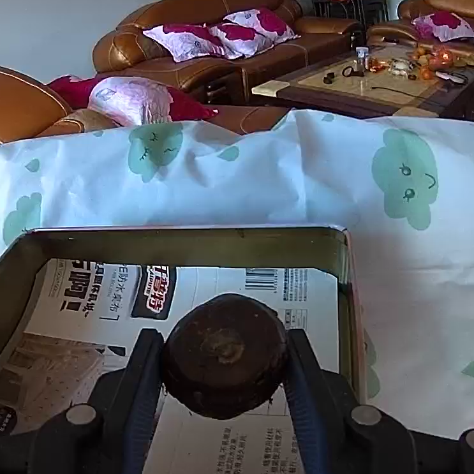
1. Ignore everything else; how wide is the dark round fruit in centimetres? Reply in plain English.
The width of the dark round fruit is 3.5 centimeters.
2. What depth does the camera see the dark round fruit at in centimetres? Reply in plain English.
The range from the camera to the dark round fruit is 10.1 centimeters.
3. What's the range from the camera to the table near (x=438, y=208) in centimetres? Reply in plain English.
From where the picture was taken, the table is about 21.7 centimeters away.
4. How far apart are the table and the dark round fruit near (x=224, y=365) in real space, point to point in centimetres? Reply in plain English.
The distance of the table from the dark round fruit is about 18.6 centimeters.
